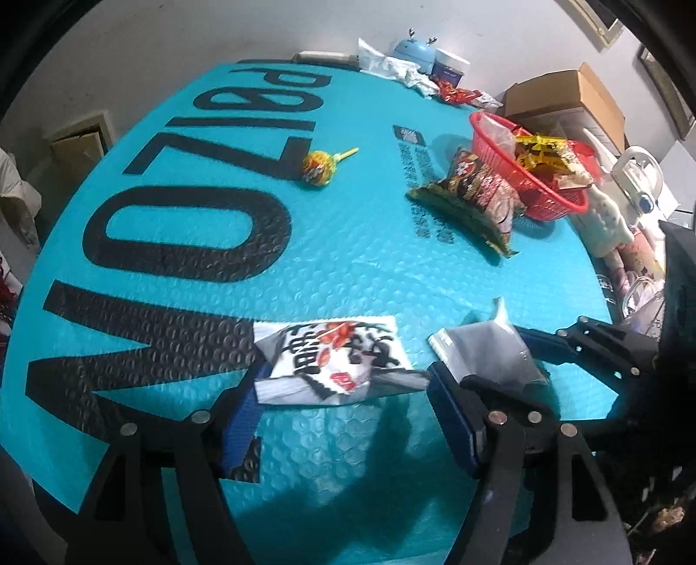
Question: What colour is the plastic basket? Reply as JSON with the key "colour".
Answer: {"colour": "red"}

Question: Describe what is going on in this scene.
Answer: Black gripper jaws are around a small wrapped packet, above a bubbly-textured surface with large black lettering. Other snack packets and a lollipop lie nearby, and a basket holding more packets sits towards the right. A cardboard box and assorted clutter are in the background.

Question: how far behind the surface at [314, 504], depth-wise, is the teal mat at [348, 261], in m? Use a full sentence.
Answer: The depth gap between the surface at [314, 504] and the farther teal mat at [348, 261] is 0.068 m.

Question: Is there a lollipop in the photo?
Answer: Yes, there is.

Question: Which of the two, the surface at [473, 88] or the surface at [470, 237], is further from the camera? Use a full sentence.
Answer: Comparing the surface at [470, 237] and the surface at [473, 88], the more distant object is the surface at [473, 88].

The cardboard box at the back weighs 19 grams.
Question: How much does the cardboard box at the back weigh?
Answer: The cardboard box weighs 19 grams.

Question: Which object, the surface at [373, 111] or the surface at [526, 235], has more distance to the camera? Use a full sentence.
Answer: Looking at the surface at [373, 111] and the surface at [526, 235], the one further back is the surface at [373, 111].

